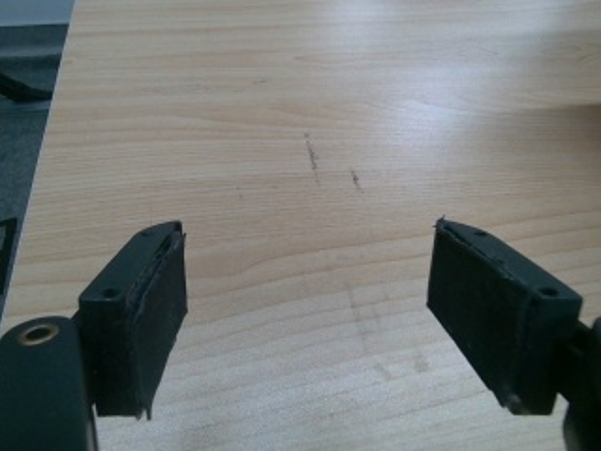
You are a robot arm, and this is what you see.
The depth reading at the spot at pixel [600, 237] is 20.7 centimeters.
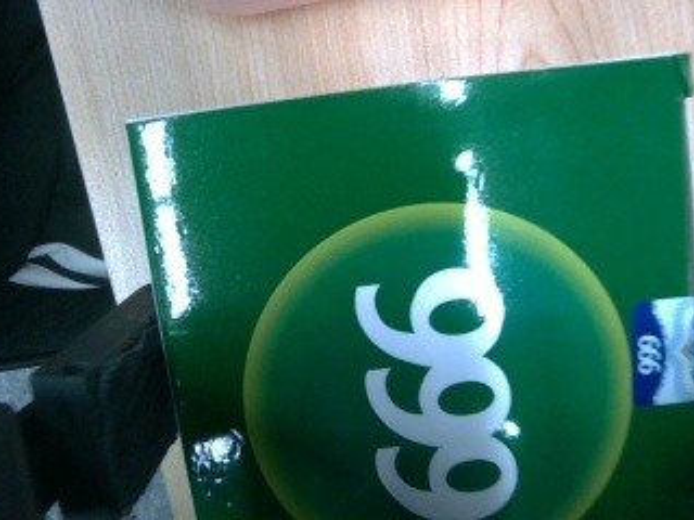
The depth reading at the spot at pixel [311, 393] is 6.1 centimeters.
